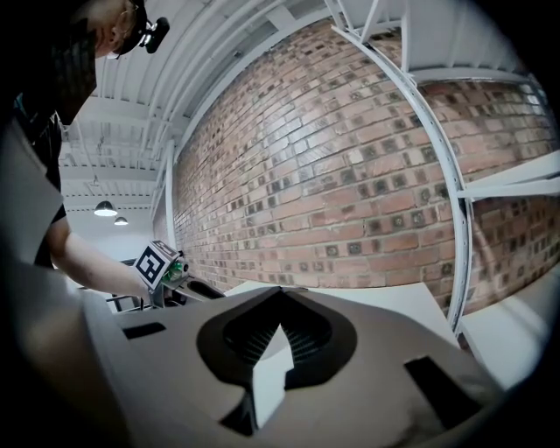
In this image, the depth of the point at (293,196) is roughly 21.3 inches.
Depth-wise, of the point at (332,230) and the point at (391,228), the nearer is the point at (391,228).
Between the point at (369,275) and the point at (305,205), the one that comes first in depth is the point at (369,275).
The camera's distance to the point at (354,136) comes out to 15.1 inches.
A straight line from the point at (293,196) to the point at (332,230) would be 8.3 inches long.
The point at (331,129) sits 16.8 inches from the camera.
